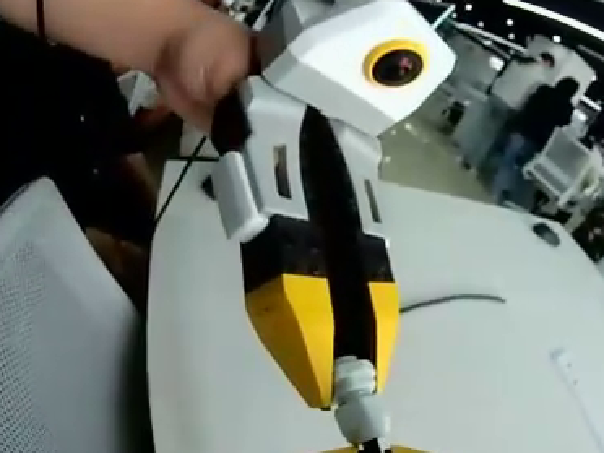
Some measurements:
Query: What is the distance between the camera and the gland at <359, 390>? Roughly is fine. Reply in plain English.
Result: 11 centimeters.
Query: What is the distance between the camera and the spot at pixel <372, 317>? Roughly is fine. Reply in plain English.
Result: 12 centimeters.
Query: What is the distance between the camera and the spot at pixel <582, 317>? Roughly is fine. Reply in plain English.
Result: 55 centimeters.
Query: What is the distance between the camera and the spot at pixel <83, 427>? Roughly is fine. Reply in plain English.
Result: 20 centimeters.
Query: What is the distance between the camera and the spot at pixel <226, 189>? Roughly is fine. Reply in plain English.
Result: 12 centimeters.
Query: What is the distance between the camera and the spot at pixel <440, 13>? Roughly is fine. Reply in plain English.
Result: 47 centimeters.
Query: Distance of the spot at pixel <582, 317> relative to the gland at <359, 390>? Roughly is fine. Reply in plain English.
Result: I'd say 74 centimeters.
